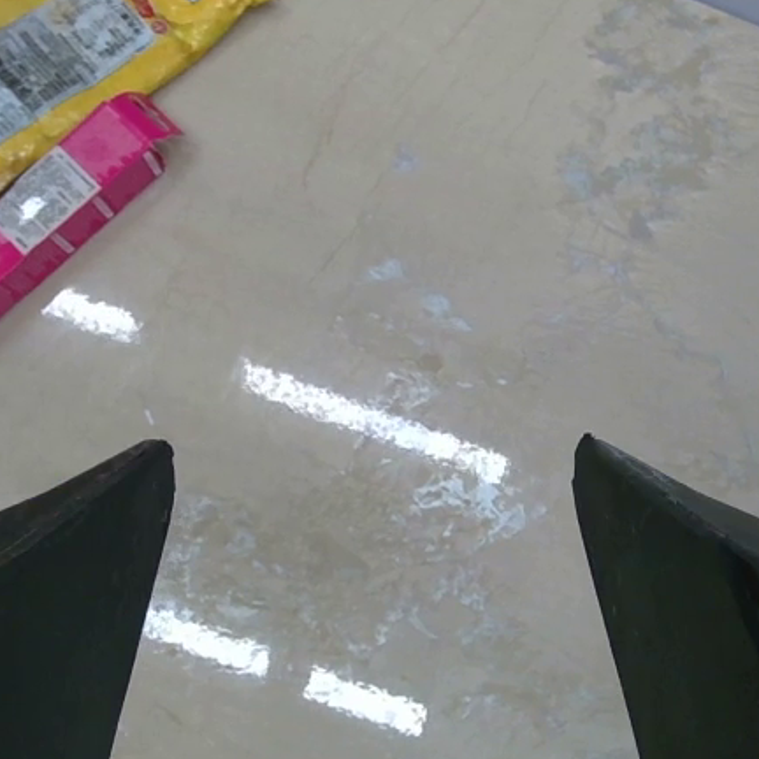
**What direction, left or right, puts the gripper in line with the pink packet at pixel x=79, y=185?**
Left.

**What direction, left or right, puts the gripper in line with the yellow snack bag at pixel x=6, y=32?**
Left.

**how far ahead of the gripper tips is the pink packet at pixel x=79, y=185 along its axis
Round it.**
The pink packet at pixel x=79, y=185: 23 cm.

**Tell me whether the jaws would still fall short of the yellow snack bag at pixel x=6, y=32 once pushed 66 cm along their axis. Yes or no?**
no

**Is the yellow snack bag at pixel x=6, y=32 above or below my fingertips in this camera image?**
The yellow snack bag at pixel x=6, y=32 appears above the fingertips in the camera image.

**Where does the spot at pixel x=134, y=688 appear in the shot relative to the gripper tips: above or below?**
In the shot, the spot at pixel x=134, y=688 is below the gripper tips.

